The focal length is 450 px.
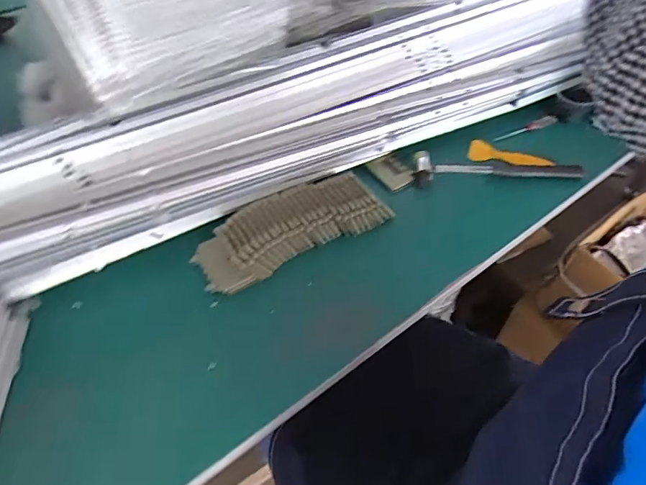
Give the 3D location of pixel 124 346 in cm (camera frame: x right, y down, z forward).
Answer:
(-23.8, 12.5, 54.5)

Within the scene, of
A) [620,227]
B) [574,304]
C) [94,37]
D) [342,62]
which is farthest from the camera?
[620,227]

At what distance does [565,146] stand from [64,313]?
2.430 feet

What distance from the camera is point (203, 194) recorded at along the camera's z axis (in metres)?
0.57

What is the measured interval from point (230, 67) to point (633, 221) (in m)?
0.72

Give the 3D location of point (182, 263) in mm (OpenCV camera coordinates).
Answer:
(-184, 27, 594)

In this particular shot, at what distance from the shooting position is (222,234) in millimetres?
573

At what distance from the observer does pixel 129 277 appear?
58.0 cm

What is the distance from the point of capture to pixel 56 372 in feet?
1.72

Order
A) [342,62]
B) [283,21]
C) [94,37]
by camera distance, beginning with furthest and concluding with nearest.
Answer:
[342,62] → [283,21] → [94,37]

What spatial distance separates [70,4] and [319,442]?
609 mm

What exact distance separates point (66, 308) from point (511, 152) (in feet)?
2.17

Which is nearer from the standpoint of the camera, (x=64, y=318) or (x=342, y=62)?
(x=64, y=318)

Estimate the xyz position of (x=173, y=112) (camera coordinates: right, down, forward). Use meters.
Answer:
(-0.197, -0.171, 0.596)

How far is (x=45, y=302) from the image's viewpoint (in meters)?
0.56

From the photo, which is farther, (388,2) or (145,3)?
(388,2)

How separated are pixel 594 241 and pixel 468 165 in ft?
0.94

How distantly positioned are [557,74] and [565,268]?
0.31m

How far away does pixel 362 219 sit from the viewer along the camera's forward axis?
1.961 feet

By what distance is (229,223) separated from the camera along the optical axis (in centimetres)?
57.5

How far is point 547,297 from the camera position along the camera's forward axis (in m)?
0.78

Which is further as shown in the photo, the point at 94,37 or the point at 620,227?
the point at 620,227

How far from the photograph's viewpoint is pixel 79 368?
531 millimetres
